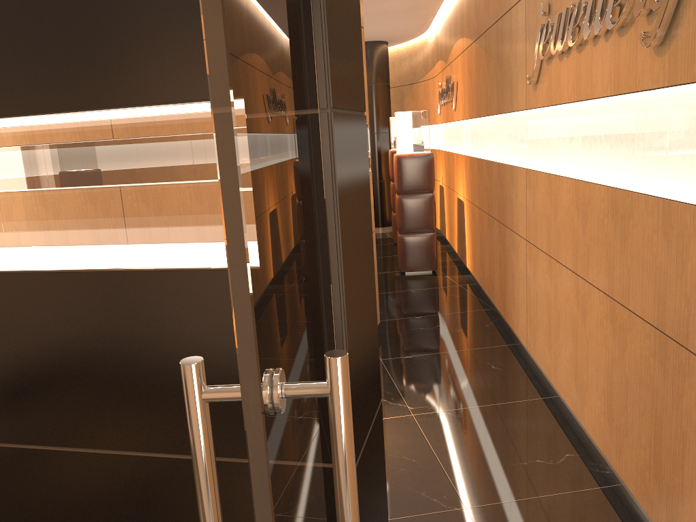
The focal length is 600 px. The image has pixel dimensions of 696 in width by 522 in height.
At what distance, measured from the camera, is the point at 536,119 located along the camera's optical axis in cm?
394

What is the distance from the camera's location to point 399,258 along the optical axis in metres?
7.58

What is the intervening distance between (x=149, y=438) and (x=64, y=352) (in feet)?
1.08

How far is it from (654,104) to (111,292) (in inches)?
80.6

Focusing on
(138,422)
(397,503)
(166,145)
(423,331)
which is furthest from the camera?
(423,331)

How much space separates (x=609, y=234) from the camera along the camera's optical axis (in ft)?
9.20

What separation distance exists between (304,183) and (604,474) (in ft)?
9.00

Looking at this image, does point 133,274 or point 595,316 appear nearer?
point 133,274

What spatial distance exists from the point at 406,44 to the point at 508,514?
9500mm

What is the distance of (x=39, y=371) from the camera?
5.49 ft

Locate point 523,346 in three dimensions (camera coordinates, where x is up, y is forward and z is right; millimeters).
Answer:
(-691, 4881, 1417)

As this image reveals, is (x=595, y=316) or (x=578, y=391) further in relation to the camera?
(x=578, y=391)

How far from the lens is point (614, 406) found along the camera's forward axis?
9.35 feet

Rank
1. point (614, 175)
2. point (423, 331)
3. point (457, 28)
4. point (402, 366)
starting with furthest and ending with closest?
point (457, 28), point (423, 331), point (402, 366), point (614, 175)

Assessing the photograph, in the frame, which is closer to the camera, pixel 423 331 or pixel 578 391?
pixel 578 391

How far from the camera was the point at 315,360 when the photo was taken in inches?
39.4

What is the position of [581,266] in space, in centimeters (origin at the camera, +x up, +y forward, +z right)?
(-3, 321, 124)

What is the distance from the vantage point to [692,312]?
210 cm

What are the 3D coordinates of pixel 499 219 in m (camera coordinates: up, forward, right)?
(0.36, 5.26, 1.33)

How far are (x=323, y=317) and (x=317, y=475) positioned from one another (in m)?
0.33

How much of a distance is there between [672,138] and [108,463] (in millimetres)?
2159

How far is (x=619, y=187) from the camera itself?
2.67 metres

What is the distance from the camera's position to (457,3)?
22.9ft
